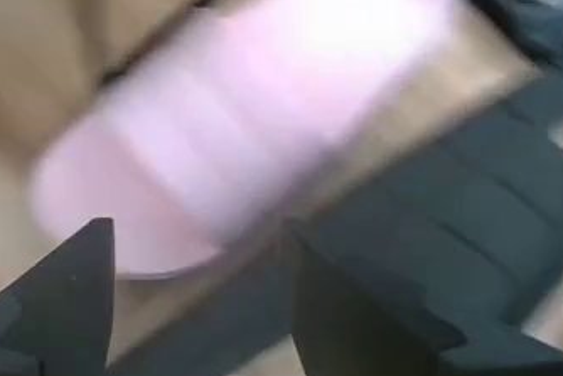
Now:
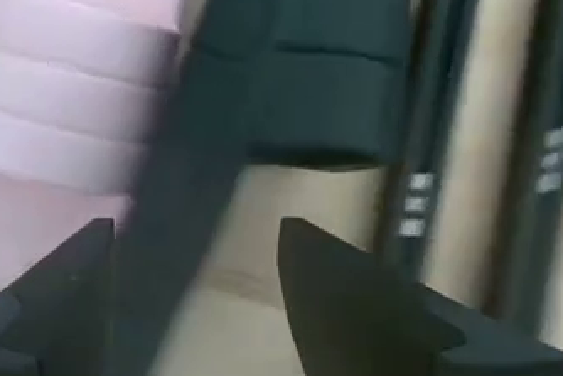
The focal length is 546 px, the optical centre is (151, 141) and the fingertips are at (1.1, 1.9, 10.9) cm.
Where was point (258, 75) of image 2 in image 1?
[395, 229]
